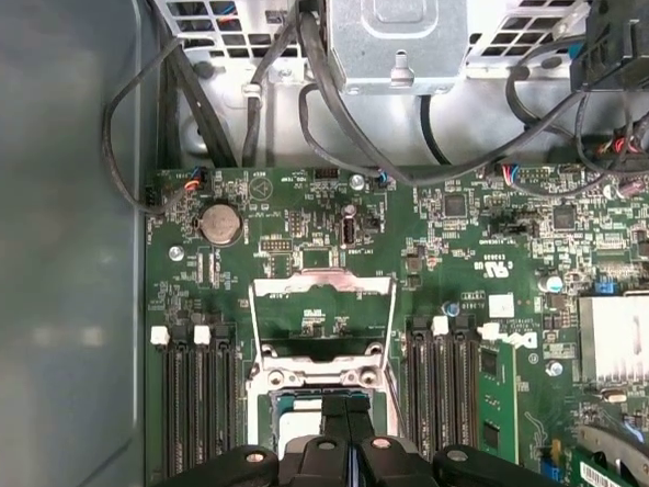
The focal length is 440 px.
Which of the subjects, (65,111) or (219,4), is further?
(219,4)

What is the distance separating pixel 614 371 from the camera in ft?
0.710

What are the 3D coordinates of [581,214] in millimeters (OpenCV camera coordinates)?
(137, -15, 232)

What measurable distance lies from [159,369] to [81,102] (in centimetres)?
13.0

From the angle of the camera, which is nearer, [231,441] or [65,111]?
[65,111]

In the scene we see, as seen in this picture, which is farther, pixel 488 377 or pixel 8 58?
pixel 488 377

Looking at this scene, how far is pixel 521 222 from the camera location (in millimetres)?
230

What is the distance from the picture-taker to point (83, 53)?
171mm

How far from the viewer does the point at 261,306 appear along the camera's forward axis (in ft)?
0.732

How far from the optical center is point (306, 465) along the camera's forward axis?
0.098 m

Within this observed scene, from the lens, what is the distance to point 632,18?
0.160 meters

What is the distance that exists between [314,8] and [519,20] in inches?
4.03

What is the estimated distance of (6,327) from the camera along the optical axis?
0.125 meters

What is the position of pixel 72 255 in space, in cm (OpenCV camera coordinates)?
(-9.4, 0.4, 16.1)

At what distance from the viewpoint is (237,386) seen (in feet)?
0.721

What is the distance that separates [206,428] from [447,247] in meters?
0.154

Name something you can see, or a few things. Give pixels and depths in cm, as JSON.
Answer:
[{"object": "finned heatsink", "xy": [628, 332], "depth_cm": 21.8}, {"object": "cpu cover", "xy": [321, 276], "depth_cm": 21.6}]

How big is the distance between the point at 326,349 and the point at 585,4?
20.1 centimetres
